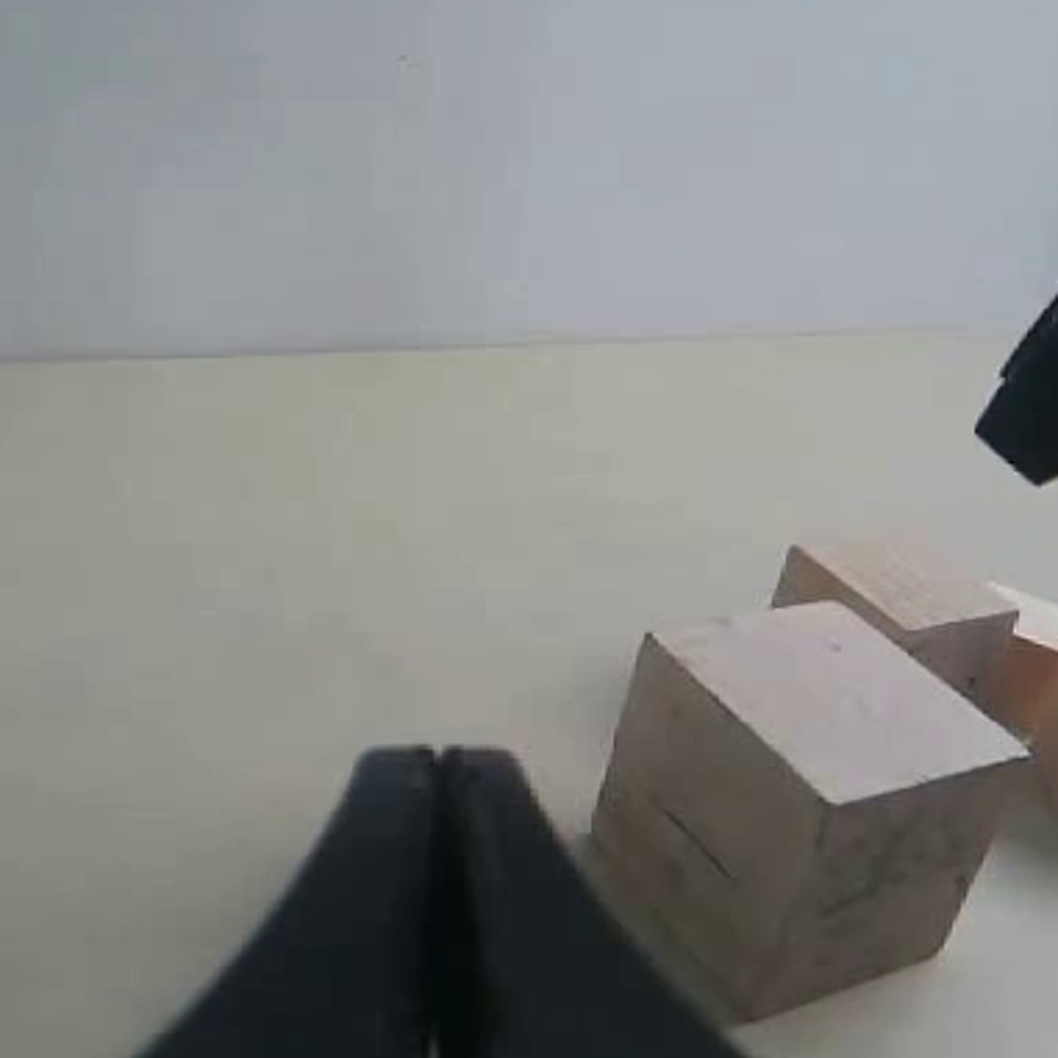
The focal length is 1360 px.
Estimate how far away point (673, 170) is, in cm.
84.6
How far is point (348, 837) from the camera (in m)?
0.10
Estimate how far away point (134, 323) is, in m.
0.74
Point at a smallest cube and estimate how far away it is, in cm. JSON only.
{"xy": [1034, 642], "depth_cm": 51.9}
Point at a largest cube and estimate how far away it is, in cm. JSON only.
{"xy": [817, 795], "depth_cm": 34.7}
